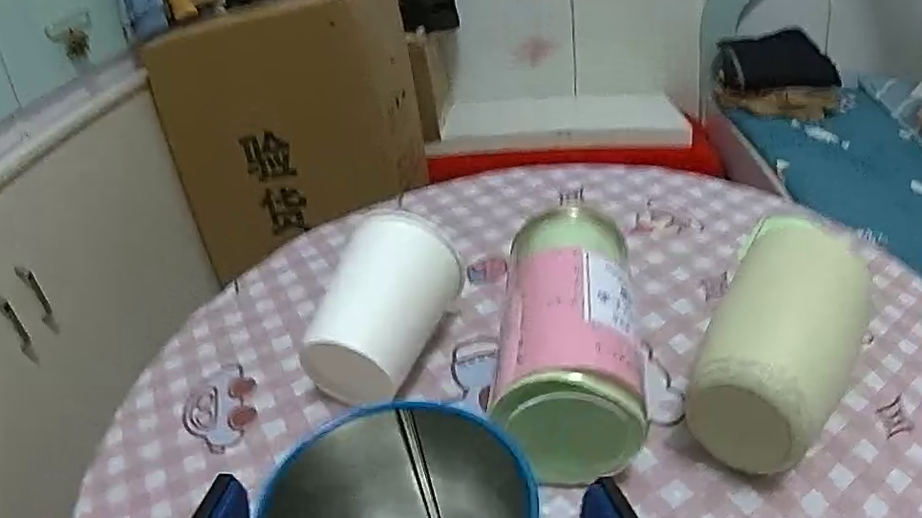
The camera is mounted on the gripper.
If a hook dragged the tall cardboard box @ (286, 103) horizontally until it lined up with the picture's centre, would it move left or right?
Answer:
Right.
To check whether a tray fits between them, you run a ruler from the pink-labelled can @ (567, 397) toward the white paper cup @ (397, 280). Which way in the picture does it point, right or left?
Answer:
Left.
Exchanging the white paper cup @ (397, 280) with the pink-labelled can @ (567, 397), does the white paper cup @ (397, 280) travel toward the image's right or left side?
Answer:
Right.
